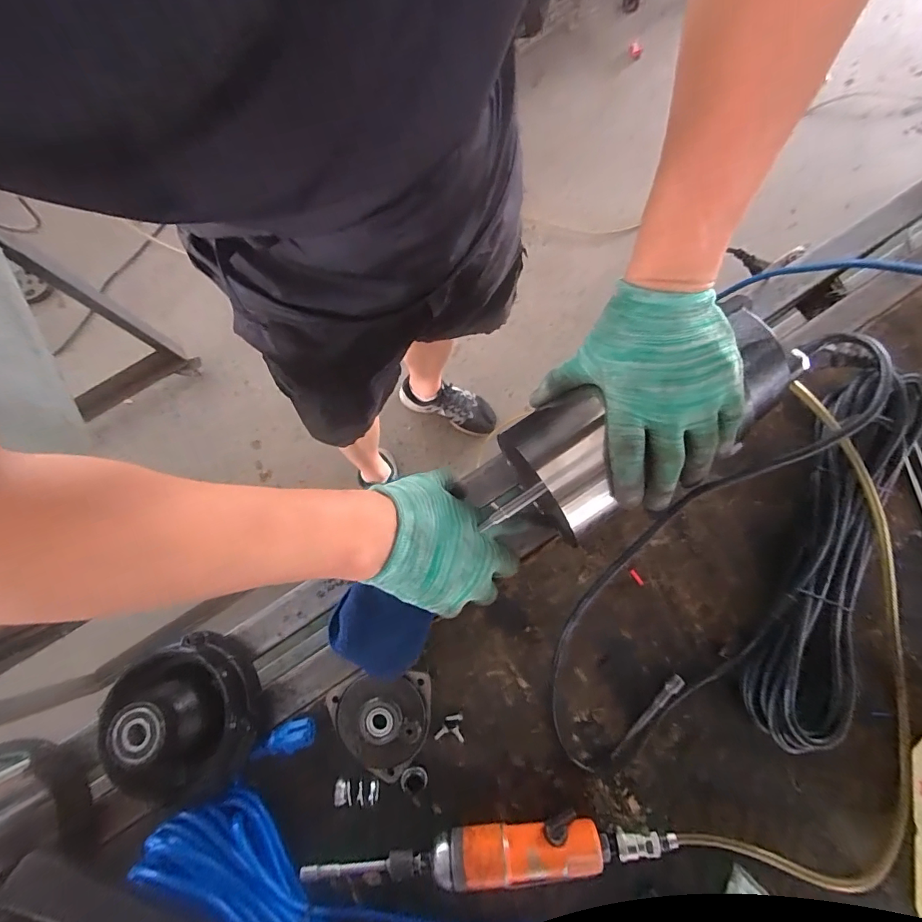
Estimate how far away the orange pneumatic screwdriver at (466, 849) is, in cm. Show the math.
Edge pixels: (299, 871), (679, 844)
Physical size parallel to the image plane ≈ 32.8 cm
Size in the image = √((679 − 299)² + (871 − 844)²) = 381 px
Focal length ≈ 450 px
Depth = focal length × physical size / size in the image = 450 × 32.8 / 381 = 38.7 cm
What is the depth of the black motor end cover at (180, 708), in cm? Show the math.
Edge pixels: (184, 636), (183, 804)
Physical size parallel to the image plane ≈ 14.8 cm
Size in the image = √((184 − 183)² + (804 − 636)²) = 168 px
Depth = focal length × physical size / size in the image = 450 × 14.8 / 168 = 39.6 cm
